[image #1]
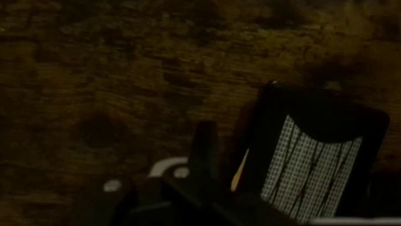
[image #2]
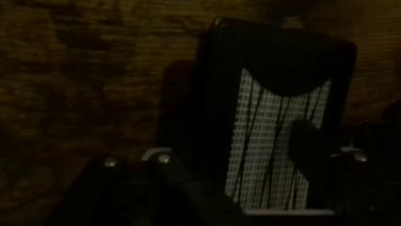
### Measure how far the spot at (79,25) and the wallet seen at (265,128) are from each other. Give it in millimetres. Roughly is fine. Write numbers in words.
ninety-nine millimetres

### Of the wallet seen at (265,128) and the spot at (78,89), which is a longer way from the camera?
the wallet seen at (265,128)

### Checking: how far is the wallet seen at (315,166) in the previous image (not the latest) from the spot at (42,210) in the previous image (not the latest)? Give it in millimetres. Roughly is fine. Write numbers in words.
one hundred ninety-two millimetres

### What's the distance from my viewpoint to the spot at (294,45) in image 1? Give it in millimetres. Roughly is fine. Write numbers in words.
two hundred fifty-five millimetres

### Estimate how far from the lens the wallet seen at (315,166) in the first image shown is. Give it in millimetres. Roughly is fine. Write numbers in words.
two hundred fifty-two millimetres

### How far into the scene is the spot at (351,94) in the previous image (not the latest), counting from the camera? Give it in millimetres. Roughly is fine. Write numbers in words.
two hundred sixty-three millimetres

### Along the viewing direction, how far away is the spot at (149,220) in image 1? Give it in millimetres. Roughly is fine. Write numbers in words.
one hundred sixteen millimetres

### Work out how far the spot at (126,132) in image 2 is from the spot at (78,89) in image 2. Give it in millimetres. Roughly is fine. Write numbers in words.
thirty millimetres

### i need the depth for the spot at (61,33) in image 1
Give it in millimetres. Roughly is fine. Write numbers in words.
two hundred fifty-eight millimetres

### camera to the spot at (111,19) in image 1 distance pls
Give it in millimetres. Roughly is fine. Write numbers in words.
two hundred fifty-four millimetres

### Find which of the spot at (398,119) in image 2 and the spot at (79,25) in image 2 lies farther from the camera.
the spot at (398,119) in image 2

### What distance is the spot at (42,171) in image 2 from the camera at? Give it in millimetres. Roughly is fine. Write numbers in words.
one hundred forty-four millimetres

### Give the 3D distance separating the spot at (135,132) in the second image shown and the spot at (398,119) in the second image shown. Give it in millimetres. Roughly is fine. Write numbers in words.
one hundred thirty-nine millimetres

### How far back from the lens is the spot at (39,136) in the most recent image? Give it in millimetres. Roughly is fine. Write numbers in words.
one hundred forty millimetres

